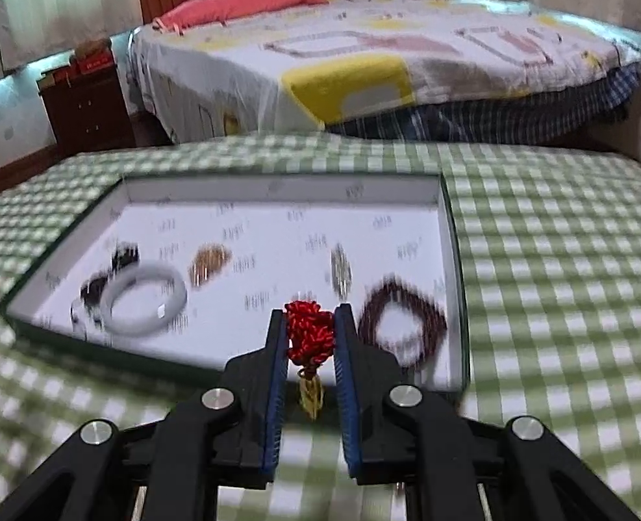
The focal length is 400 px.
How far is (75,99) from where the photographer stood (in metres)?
1.698

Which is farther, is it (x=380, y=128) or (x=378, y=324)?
(x=380, y=128)

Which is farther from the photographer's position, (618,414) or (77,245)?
(77,245)

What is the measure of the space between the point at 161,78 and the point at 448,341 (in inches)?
55.71

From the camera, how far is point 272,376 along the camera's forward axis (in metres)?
0.086

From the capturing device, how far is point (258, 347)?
243mm

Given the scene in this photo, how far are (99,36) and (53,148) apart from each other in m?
0.765

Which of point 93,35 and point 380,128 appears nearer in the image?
point 380,128

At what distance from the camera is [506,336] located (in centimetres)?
22.9

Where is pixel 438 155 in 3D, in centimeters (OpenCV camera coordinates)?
(14.6, -12.6, 45.9)

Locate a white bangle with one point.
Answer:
(145, 298)

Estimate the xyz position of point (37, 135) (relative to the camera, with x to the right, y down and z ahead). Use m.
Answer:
(-1.788, -0.749, 1.945)

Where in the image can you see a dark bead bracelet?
[403,322]

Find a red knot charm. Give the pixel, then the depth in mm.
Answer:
(310, 337), 114 mm

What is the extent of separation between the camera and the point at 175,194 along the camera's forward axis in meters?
0.386

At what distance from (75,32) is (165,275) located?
2341mm

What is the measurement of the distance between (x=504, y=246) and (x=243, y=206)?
23.7 cm

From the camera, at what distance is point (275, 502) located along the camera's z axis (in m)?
0.166

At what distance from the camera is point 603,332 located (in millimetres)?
215

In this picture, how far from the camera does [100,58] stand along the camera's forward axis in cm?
170.3
